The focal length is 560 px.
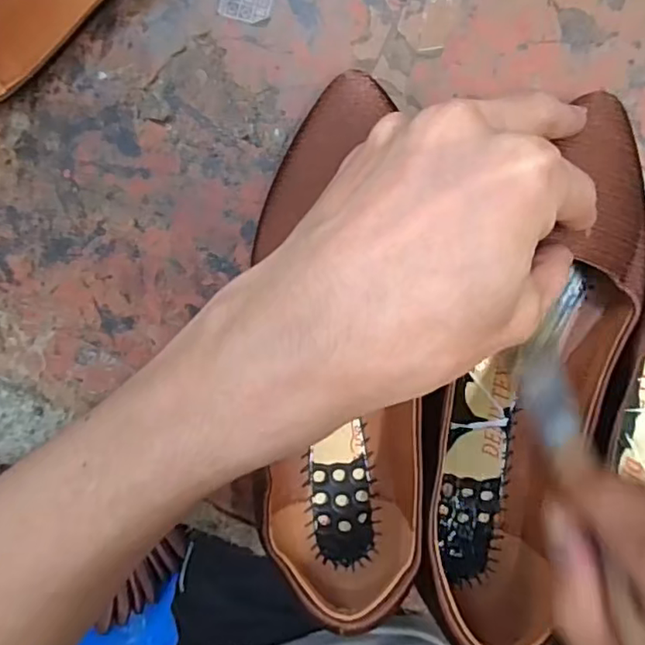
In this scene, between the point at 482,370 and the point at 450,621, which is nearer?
the point at 450,621

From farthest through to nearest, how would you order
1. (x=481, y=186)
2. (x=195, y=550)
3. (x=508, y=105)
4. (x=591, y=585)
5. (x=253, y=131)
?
(x=195, y=550) > (x=253, y=131) > (x=591, y=585) > (x=508, y=105) > (x=481, y=186)

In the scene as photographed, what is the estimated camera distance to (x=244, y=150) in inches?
10.94

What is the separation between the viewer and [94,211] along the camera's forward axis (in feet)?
0.946

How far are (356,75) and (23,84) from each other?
0.171 meters

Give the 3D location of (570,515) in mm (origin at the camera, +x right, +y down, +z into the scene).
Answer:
(84, 63, 208)

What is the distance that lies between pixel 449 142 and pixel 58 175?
219mm

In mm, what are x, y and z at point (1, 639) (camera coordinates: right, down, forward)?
(-108, 103, 204)

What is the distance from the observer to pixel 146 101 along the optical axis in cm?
27.5

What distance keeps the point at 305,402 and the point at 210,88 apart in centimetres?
18.7

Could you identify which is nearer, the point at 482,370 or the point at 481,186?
the point at 481,186

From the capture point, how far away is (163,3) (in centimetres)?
26.5

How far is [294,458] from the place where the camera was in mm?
298

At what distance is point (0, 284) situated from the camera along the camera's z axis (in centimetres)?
29.9

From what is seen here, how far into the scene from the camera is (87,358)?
0.302 m

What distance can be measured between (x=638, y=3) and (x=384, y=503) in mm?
272

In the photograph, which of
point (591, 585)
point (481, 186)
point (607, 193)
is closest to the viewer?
point (481, 186)

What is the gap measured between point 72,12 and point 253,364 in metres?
0.223

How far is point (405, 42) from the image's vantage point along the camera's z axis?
0.262 metres

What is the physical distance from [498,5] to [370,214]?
17.0 cm

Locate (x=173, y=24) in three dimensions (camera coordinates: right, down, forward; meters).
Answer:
(-0.077, -0.154, 0.267)

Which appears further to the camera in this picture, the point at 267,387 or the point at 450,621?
the point at 450,621

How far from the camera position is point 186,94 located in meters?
0.273
